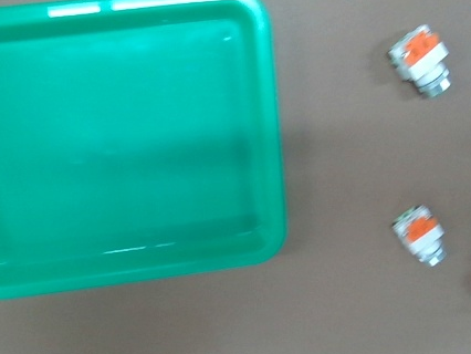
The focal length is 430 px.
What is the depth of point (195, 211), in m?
0.453
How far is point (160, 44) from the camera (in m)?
0.393
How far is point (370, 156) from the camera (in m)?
0.452
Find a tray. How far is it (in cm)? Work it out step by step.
Pixel: (267, 120)
Opposite edges: (72, 1), (100, 286)
Size in the image = √((100 - 72)² + (286 - 1)²) = 286 px
True size ≈ 26.5 cm
Depth = focal length × true size / size in the image = 430 × 26.5 / 286 = 39.8 cm
